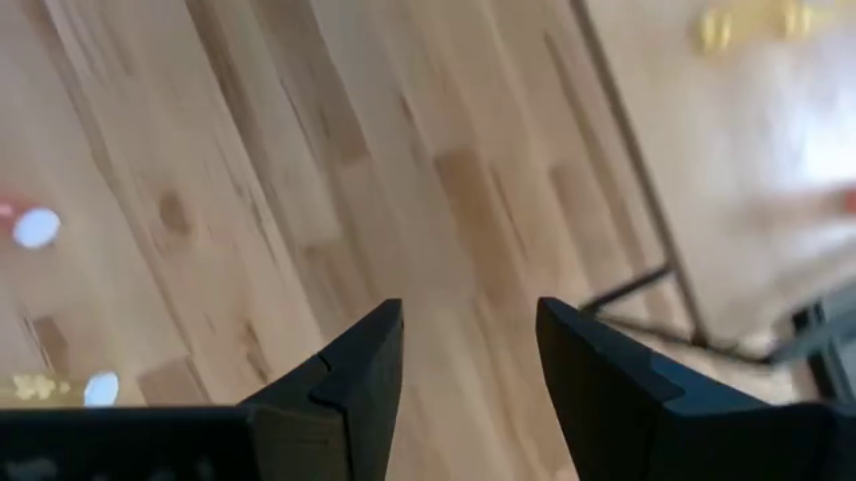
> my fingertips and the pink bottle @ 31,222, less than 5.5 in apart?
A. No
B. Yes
A
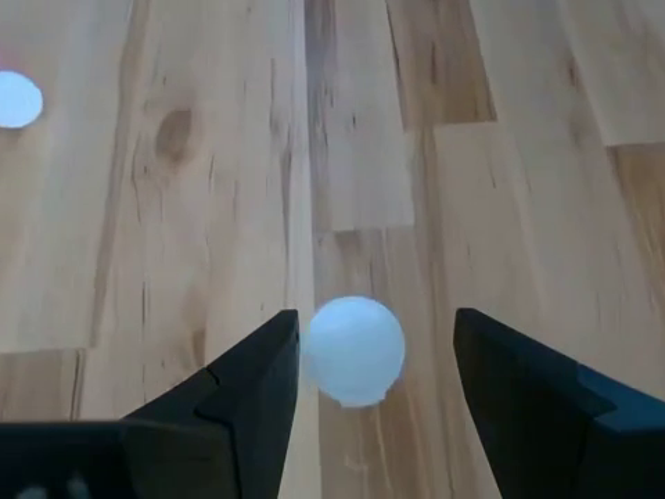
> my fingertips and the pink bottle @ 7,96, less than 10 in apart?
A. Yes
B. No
A
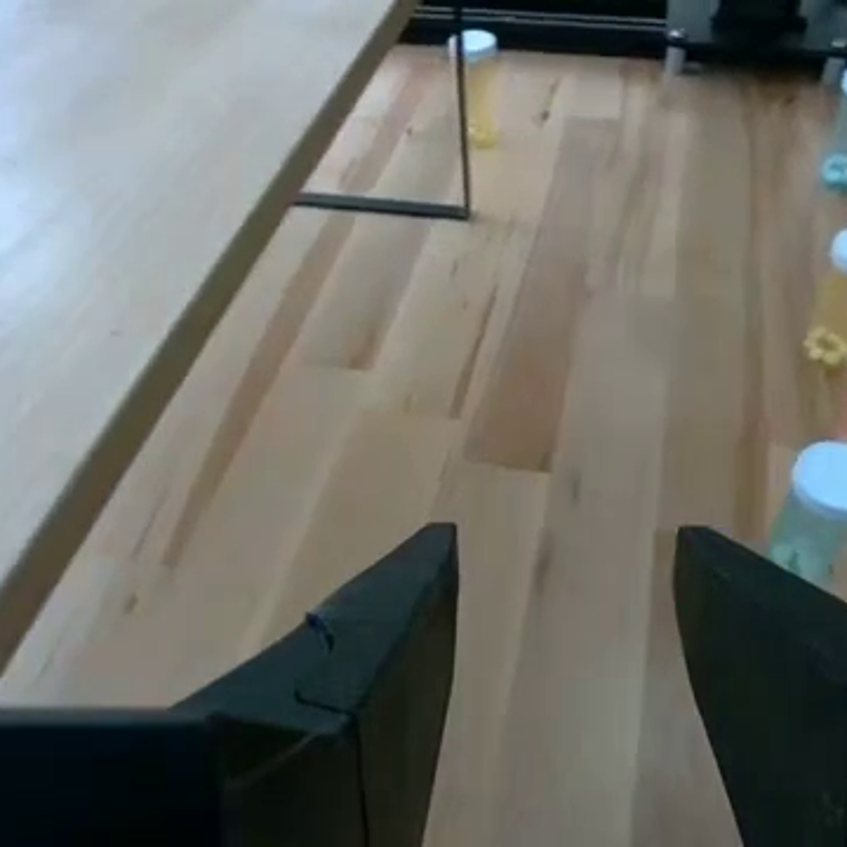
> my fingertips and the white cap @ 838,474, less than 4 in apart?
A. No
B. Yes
A
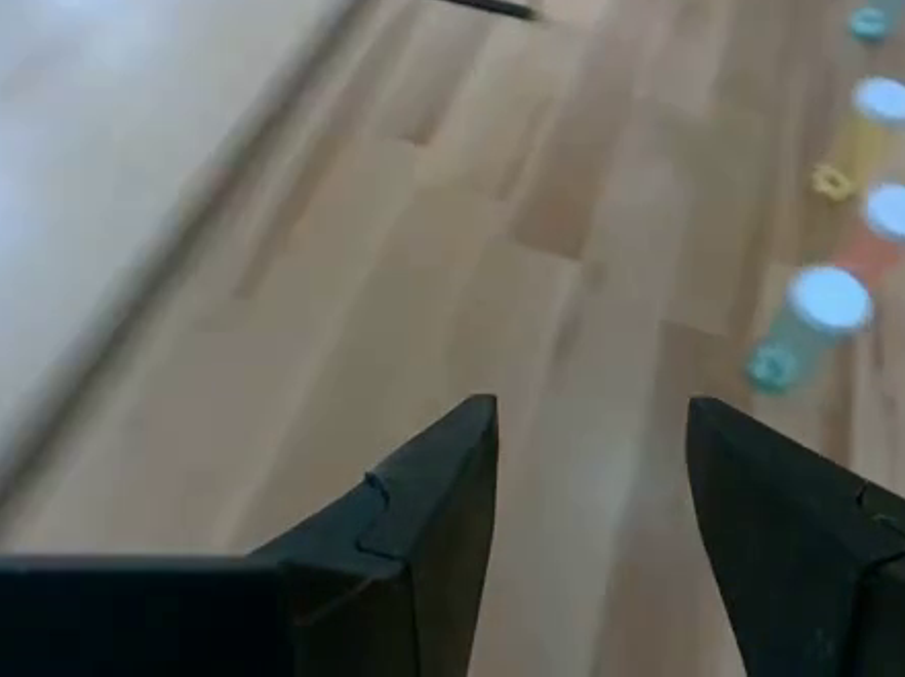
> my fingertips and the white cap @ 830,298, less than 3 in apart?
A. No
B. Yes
A
